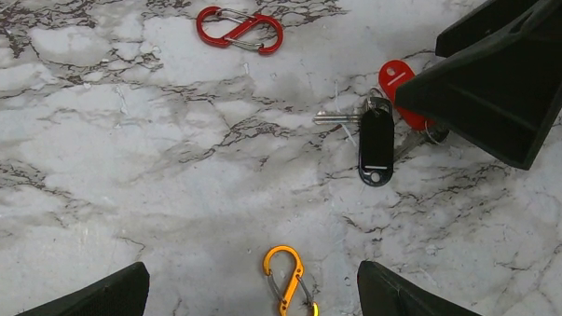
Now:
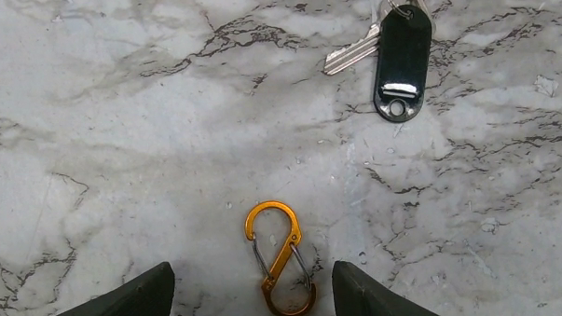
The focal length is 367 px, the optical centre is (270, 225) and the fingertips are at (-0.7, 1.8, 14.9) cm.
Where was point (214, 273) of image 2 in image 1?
[242, 302]
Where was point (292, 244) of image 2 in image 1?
[297, 275]
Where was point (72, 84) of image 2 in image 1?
[129, 171]
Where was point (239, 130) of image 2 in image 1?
[252, 196]
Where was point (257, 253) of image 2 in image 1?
[273, 284]
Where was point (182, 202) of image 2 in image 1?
[214, 251]
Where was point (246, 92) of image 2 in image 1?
[255, 169]
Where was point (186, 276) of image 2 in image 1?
[221, 306]
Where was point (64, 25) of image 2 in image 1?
[123, 130]
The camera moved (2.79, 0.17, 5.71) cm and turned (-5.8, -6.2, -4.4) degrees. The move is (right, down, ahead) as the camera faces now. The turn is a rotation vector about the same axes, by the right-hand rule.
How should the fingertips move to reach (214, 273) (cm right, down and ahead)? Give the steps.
Match in image 1: (242, 302)
Lens distortion: small
With the camera's turn undone = (242, 302) rotated by (5.8, 6.2, 4.4) degrees = (278, 263)
Shift in x = 278 − 214 = 64 px
Pixels from centre = 278 − 270 = 8 px
Depth = (focal length × move right − pixels from centre × move ahead) / shift = (367 × 2.79 − 8 × 5.71) / 64 = (1023.93 − 45.68) / 64 = 978.25 / 64 = 15.3 cm
Right of the camera = (x − centre x) × depth / focal length = (214 − 270) × 15.3 / 367 = -2.3 cm
Down from the camera = (y − centre y) × depth / focal length = (273 − 225) × 15.3 / 367 = 2.0 cm
Offset = (right, down, depth) − fingertips = (-2.3, 2.0, 15.3) − (-0.7, 1.8, 14.9) = (-1.6, 0.2, 0.4) cm
Between the fingers? yes
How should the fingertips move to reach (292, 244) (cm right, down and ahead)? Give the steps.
Match in image 1: (297, 275)
Lens distortion: small
With the camera's turn undone = (297, 275) rotated by (5.8, 6.2, 4.4) degrees = (334, 241)
Shift in x = 334 − 292 = 42 px
Pixels from centre = 334 − 270 = 64 px
Depth = (focal length × move right − pixels from centre × move ahead) / shift = (367 × 2.79 − 64 × 5.71) / 42 = (1023.93 − 365.44) / 42 = 658.49 / 42 = 15.7 cm
Right of the camera = (x − centre x) × depth / focal length = (292 − 270) × 15.7 / 367 = 0.9 cm
Down from the camera = (y − centre y) × depth / focal length = (244 − 225) × 15.7 / 367 = 0.8 cm
Offset = (right, down, depth) − fingertips = (0.9, 0.8, 15.7) − (-0.7, 1.8, 14.9) = (1.6, -1.0, 0.8) cm
Between the fingers? maybe
